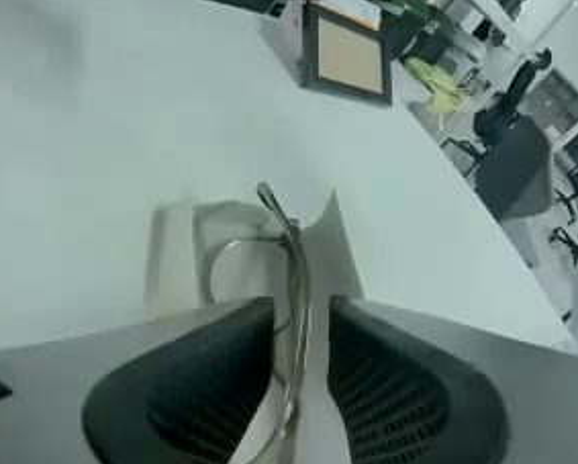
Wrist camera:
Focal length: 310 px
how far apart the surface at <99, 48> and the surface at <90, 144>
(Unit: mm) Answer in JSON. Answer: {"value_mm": 109}
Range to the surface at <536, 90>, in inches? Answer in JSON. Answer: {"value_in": 116.4}
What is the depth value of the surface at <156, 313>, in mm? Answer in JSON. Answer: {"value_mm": 152}
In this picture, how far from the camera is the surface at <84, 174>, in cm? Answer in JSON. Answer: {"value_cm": 16.4}
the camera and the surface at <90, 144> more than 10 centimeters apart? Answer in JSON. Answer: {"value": true}
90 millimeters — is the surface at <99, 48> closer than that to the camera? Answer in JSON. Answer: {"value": false}
